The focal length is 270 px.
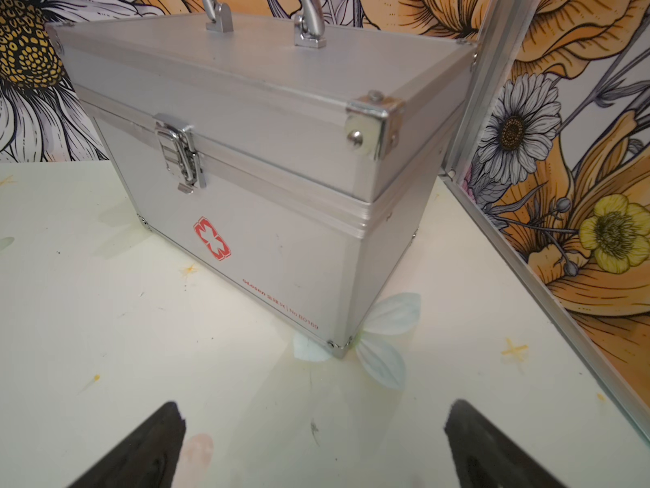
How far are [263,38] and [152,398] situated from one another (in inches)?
9.24

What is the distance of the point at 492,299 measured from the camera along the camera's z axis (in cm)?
25.1

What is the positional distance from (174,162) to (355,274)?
131 mm

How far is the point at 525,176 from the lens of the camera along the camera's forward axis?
355mm

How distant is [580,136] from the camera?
290mm

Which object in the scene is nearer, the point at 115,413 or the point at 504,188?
the point at 115,413

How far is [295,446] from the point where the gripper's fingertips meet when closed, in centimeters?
9.3

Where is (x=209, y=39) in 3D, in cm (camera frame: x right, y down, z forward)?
(-7.2, -11.9, 17.2)

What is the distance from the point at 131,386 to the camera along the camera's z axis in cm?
17.9

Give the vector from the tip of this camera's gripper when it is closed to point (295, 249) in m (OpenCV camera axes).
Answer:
(-0.014, -0.051, 0.068)

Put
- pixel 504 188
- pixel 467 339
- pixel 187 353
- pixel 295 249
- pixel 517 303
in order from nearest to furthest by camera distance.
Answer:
pixel 295 249
pixel 187 353
pixel 467 339
pixel 517 303
pixel 504 188

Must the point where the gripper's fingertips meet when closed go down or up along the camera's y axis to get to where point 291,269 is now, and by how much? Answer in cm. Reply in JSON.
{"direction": "up", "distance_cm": 3.9}

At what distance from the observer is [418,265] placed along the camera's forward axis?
27.5 cm

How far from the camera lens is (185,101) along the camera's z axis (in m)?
0.146

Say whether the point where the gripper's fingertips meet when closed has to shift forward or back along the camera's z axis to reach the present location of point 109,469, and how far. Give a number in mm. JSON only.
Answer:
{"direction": "back", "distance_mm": 32}

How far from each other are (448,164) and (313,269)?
0.414 meters

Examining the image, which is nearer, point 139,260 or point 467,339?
point 467,339

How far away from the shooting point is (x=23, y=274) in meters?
0.242

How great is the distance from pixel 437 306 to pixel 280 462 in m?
0.165

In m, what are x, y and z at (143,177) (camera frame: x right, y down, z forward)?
(-0.153, -0.052, 0.226)

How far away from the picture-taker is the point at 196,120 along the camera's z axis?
5.85 inches

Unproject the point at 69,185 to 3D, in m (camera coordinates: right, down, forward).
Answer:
(-0.334, -0.071, 0.346)

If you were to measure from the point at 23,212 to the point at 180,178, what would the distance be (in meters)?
0.282

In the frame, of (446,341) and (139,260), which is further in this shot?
(139,260)

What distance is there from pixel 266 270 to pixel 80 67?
18.4 centimetres

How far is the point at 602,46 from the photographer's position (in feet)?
0.887

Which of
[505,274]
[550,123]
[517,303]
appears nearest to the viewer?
[517,303]
